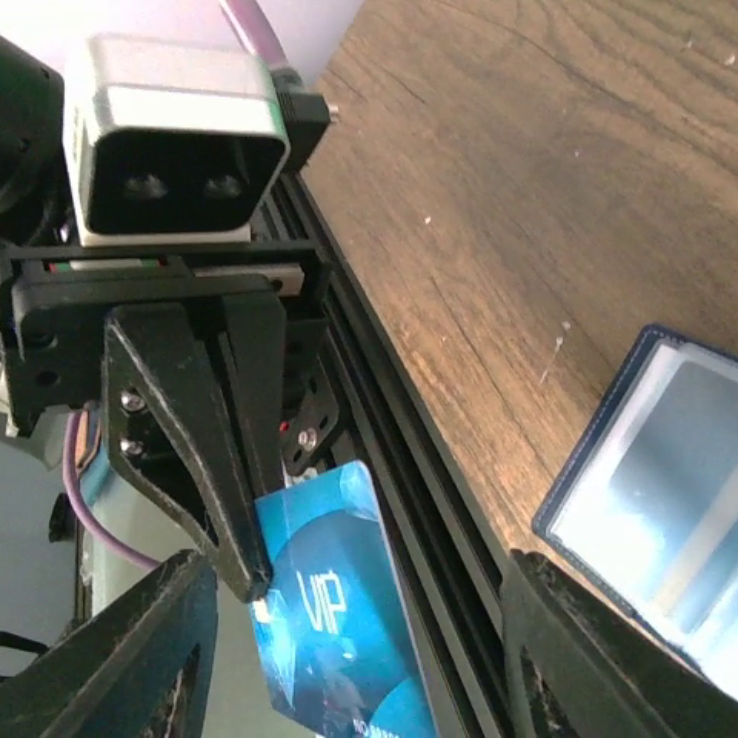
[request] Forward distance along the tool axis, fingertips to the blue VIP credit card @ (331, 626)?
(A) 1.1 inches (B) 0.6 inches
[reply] (B) 0.6 inches
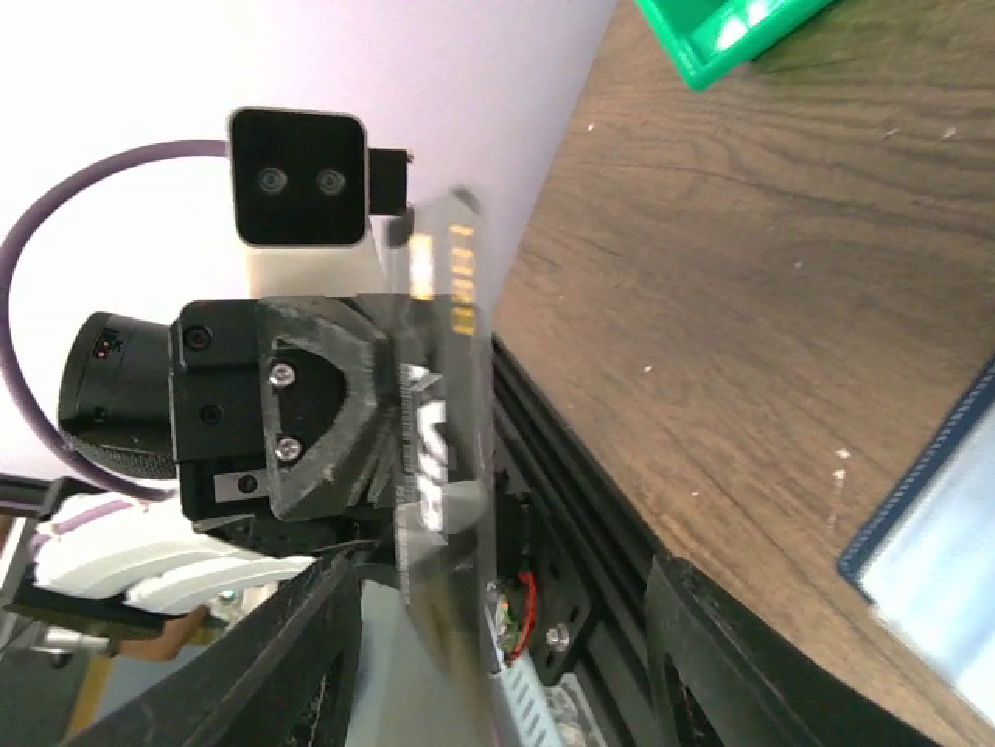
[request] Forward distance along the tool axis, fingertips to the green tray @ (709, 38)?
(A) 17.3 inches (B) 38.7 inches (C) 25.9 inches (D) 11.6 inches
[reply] (D) 11.6 inches
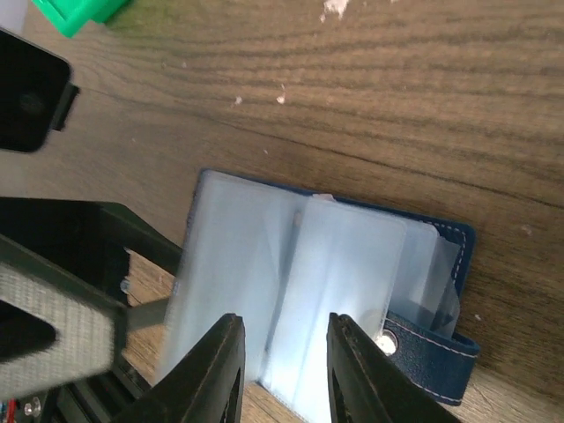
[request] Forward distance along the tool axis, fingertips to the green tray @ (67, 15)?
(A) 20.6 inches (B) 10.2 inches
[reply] (B) 10.2 inches
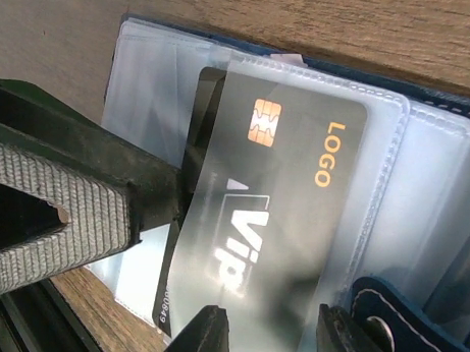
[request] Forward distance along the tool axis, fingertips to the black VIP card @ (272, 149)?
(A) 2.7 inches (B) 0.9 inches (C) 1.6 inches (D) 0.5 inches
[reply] (B) 0.9 inches
